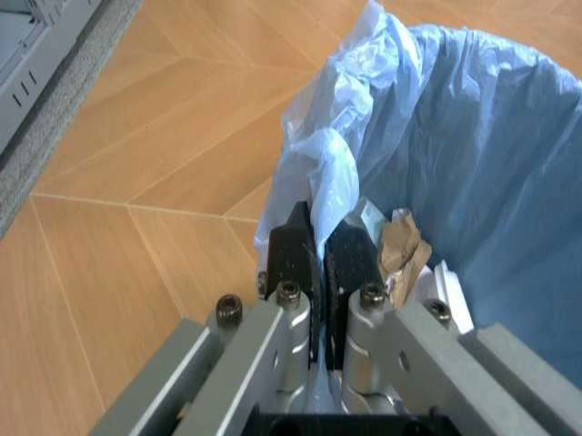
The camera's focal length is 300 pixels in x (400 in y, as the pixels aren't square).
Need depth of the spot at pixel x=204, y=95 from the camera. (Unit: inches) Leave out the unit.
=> 29.8
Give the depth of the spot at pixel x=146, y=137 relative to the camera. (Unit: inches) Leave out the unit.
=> 26.8
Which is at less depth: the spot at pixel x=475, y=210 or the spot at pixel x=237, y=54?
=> spot at pixel x=475, y=210
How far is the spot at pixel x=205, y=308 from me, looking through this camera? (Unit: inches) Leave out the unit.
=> 20.2
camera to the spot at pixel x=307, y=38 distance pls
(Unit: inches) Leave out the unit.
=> 35.5
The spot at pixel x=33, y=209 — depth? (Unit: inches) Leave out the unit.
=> 22.8
